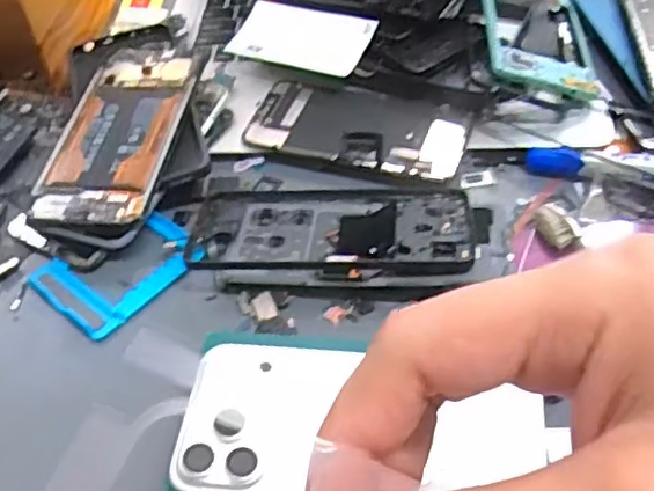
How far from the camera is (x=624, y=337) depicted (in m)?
0.13

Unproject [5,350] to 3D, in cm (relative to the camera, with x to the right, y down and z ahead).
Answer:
(-17.9, 5.9, 39.5)

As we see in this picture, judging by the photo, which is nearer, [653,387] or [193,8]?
[653,387]

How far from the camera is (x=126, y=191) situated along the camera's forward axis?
41.7 cm

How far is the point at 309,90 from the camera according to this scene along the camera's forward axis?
50.4 centimetres

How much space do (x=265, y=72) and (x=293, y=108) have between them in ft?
0.15

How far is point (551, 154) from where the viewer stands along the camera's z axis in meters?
0.45

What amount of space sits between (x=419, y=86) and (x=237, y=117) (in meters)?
0.13

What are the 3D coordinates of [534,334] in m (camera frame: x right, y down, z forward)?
(0.042, 0.018, 0.142)

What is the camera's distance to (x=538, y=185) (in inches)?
17.43

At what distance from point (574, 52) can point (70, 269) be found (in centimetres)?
37.2

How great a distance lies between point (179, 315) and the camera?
402 millimetres

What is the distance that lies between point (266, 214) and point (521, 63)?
0.20 m

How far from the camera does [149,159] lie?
432 millimetres

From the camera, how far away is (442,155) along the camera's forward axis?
0.45 m

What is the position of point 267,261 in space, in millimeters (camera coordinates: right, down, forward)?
(-34, 9, 412)

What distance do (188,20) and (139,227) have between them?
220mm

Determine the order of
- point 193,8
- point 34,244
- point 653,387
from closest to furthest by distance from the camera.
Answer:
1. point 653,387
2. point 34,244
3. point 193,8

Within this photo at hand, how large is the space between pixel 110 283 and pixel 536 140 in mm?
281

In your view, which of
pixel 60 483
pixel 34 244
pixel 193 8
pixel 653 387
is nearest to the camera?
pixel 653 387

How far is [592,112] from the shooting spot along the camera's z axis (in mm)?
472

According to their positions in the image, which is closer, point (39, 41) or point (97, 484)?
point (97, 484)
